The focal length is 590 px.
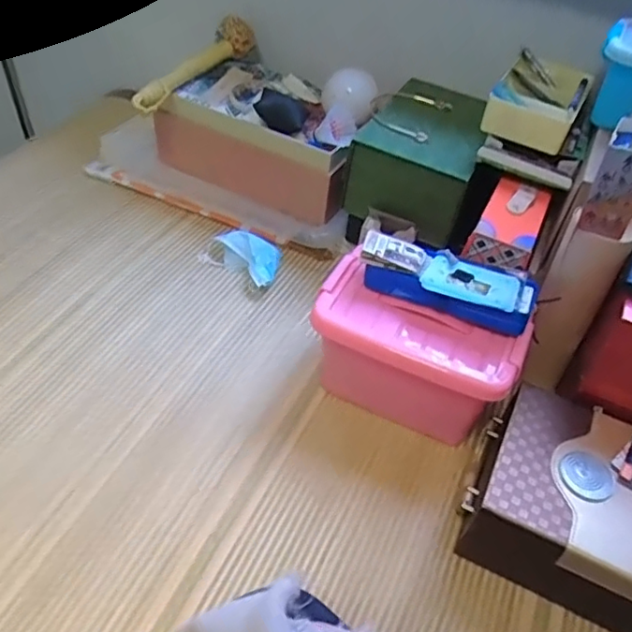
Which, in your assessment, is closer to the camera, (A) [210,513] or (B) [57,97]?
(A) [210,513]

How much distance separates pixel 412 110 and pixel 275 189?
0.267 meters

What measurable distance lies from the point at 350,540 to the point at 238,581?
13.4 cm

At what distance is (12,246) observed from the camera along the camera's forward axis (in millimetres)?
998

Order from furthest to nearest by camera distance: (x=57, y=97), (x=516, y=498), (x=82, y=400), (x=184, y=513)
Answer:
(x=57, y=97), (x=82, y=400), (x=184, y=513), (x=516, y=498)

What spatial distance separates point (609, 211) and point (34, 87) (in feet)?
4.705

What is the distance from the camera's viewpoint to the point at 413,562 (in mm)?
666

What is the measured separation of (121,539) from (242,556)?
0.137 metres

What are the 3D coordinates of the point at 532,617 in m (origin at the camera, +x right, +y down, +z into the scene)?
(0.237, 0.330, 0.639)

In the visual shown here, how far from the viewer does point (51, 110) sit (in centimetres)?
156.6

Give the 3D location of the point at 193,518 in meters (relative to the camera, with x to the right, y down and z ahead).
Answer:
(-0.143, 0.236, 0.687)

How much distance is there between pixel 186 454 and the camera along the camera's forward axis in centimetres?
73.0

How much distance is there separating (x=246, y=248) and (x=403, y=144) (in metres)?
0.297

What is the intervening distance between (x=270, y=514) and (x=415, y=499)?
17.4 cm

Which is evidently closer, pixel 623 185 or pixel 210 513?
pixel 623 185

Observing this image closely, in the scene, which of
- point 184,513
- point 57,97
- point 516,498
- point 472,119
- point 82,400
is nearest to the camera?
point 516,498

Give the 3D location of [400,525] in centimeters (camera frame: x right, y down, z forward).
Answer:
(9.9, 24.6, 68.9)

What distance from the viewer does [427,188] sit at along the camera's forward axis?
890mm

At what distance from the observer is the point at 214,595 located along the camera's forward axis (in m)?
0.635

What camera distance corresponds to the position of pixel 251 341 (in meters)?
0.857

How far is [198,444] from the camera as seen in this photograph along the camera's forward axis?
0.741 meters

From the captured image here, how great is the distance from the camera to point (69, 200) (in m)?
1.081

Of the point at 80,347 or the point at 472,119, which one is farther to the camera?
the point at 472,119
